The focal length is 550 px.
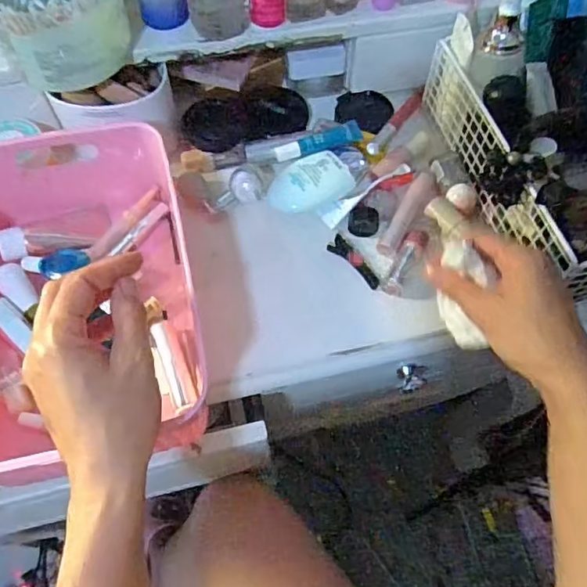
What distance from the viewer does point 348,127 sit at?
515mm

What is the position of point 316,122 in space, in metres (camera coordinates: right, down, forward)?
(0.023, -0.171, 0.546)

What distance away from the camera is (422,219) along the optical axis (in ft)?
1.599

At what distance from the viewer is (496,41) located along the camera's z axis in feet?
1.455

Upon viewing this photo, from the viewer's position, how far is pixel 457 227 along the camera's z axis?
48.7 cm

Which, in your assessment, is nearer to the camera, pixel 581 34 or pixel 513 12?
pixel 513 12

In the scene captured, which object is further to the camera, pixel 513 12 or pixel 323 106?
pixel 323 106

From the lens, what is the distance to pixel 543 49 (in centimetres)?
46.9

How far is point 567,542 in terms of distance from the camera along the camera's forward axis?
1.072 feet

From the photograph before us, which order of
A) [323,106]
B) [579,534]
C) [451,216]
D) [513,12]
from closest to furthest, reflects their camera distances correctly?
[579,534], [513,12], [451,216], [323,106]

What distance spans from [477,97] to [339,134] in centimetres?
12.5

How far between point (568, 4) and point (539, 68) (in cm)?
7.8

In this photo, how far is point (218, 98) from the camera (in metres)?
0.534

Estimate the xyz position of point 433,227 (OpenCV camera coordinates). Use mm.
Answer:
(124, -59, 485)

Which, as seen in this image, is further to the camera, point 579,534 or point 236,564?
point 236,564

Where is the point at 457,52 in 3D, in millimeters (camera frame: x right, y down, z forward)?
(142, -209, 474)

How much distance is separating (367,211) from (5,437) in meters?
0.349

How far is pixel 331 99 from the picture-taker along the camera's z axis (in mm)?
554

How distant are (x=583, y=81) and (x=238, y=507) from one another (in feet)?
1.716

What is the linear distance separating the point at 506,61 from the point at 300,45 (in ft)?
0.607

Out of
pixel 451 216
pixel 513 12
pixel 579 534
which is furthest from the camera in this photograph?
pixel 451 216

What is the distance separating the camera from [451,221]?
489mm
